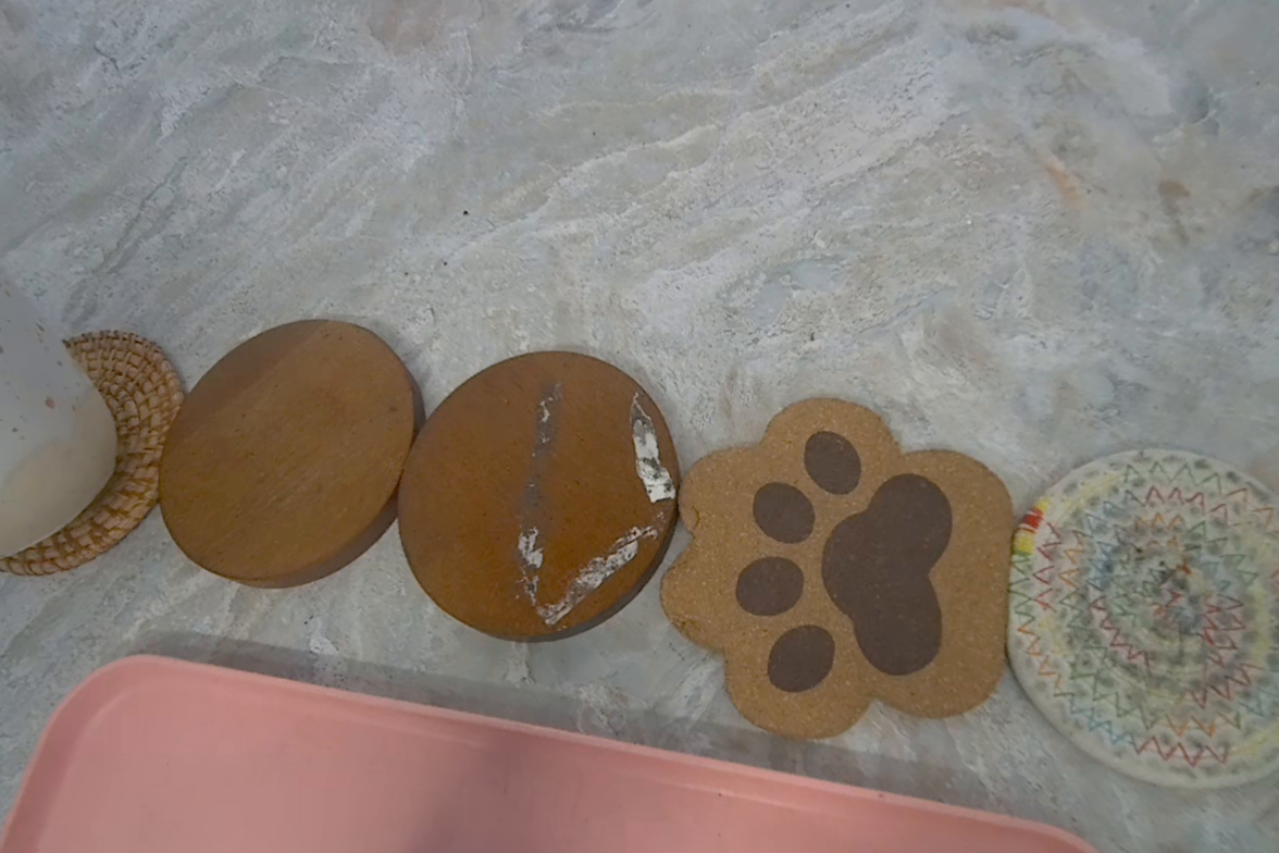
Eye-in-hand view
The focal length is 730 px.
Of the paw-print coaster at pixel (x=839, y=573) and the tan rattan coaster at pixel (x=122, y=427), the one with the larger depth is the tan rattan coaster.
Measured from the camera, the cream woven coaster at pixel (x=1172, y=616) is 246 millimetres away.
Side to side, the width of the paw-print coaster at pixel (x=839, y=573) is about 119 millimetres.
